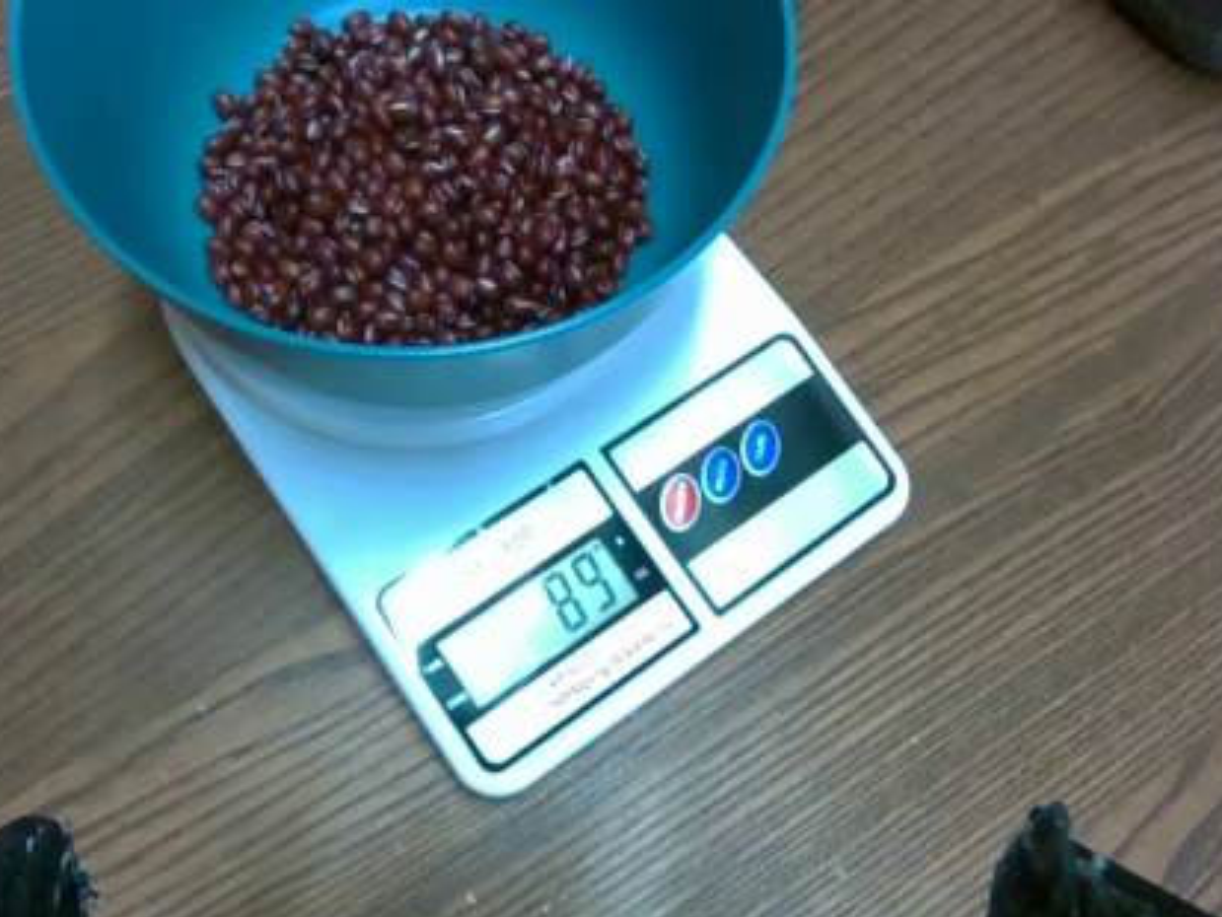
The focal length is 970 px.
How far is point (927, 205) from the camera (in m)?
0.320
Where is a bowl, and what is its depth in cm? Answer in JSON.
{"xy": [122, 63], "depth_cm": 22.8}
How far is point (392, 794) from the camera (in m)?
0.254
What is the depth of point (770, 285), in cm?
30.7
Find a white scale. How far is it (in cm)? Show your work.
Pixel: (557, 533)
Edge pixels: (324, 565), (760, 275)
Span in the image = sqrt((760 - 324)^2 + (565 - 275)^2) = 524 px
Real span: about 14.9 cm
Distance from the camera = focal length * real span / span in the image = 970 * 14.9 / 524 = 27.6 cm
